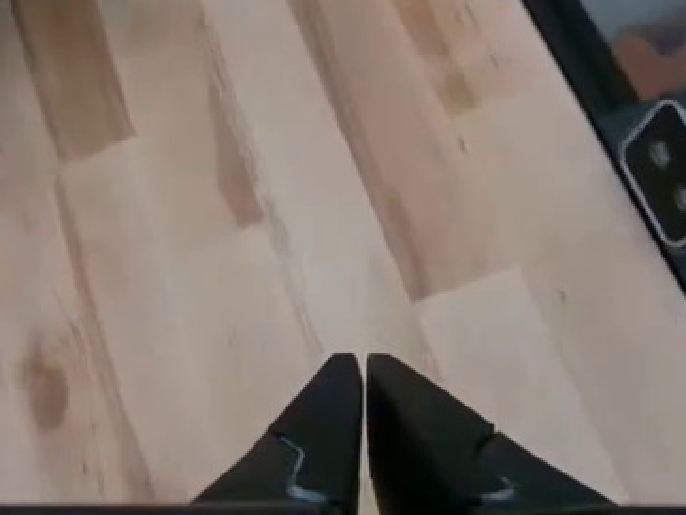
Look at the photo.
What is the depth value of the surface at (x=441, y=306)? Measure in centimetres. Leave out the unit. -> 23.9
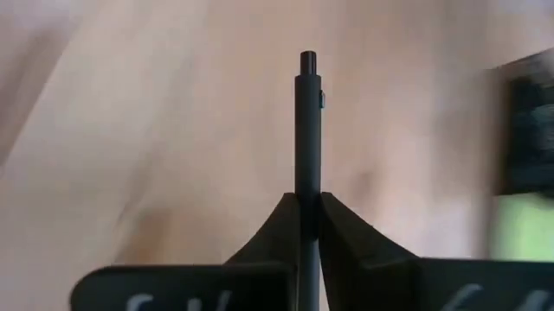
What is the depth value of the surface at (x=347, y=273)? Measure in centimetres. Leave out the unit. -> 6.7
